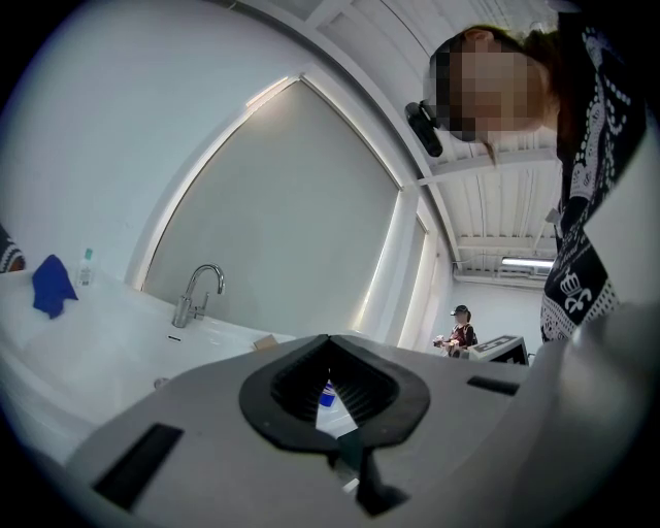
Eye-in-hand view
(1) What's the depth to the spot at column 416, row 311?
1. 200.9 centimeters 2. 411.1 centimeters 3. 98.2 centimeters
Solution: 1. 200.9 centimeters
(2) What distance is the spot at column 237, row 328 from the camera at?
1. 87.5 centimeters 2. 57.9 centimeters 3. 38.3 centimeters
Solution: 2. 57.9 centimeters
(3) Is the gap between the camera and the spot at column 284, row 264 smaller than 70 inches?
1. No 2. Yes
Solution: 2. Yes
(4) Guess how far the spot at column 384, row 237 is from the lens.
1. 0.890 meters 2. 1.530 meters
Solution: 2. 1.530 meters
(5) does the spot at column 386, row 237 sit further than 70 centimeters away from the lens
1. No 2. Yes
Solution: 2. Yes
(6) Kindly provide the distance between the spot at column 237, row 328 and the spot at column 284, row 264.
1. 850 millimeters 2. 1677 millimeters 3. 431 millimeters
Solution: 3. 431 millimeters
